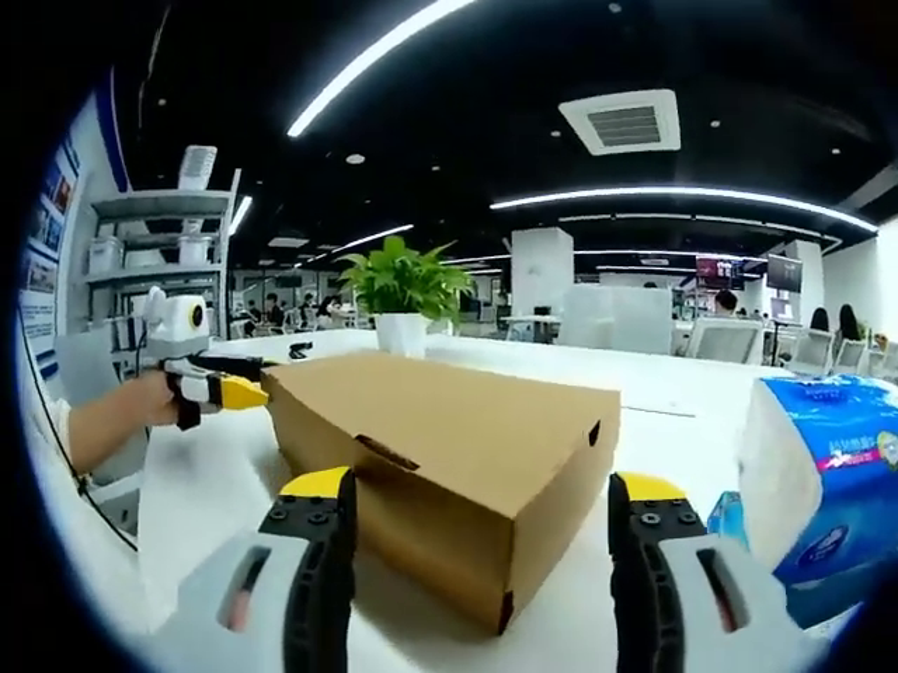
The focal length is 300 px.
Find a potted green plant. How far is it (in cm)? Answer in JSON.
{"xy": [403, 286], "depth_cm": 72.4}
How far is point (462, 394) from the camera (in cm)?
18.8
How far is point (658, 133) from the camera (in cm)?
169.6
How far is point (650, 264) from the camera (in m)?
4.831
